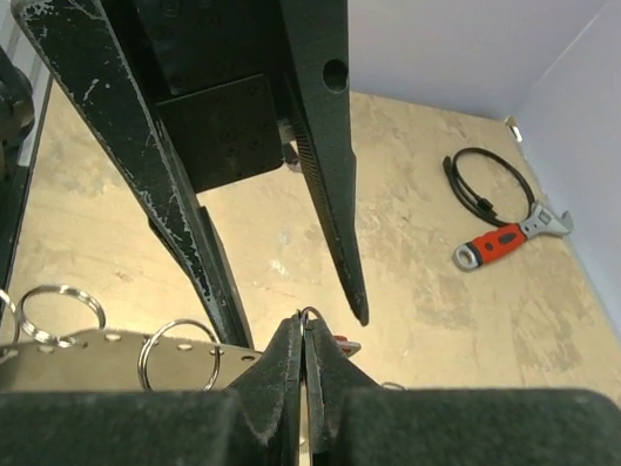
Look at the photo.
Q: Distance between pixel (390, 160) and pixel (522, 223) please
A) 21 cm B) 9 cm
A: A) 21 cm
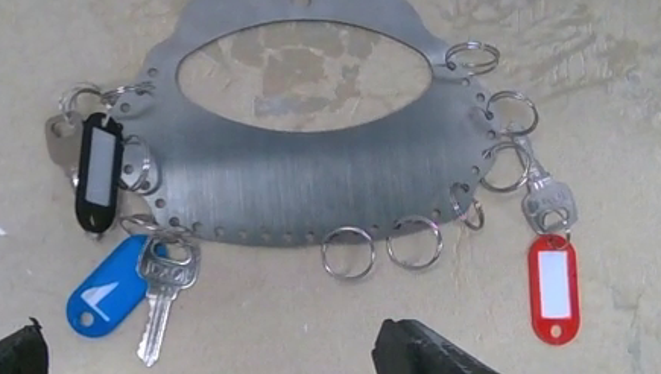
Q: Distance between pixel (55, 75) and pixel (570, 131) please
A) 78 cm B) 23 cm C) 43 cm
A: B) 23 cm
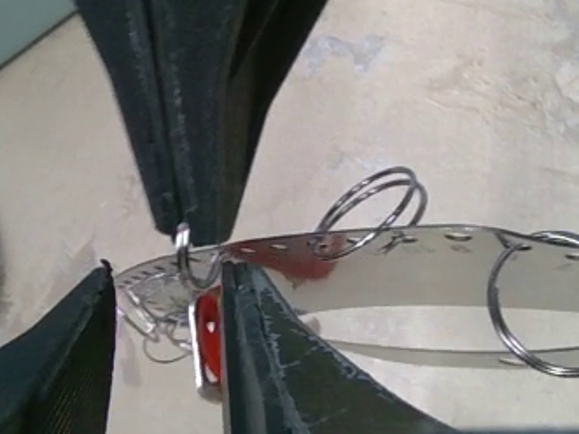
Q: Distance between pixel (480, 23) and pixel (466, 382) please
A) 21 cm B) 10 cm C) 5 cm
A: A) 21 cm
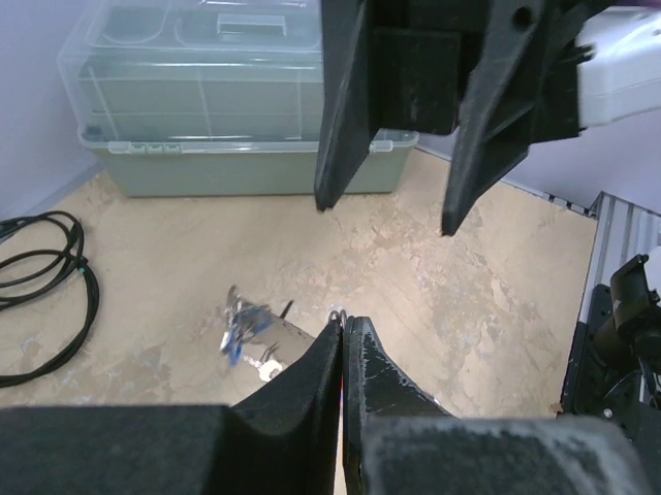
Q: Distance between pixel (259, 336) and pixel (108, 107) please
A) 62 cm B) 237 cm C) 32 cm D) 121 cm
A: C) 32 cm
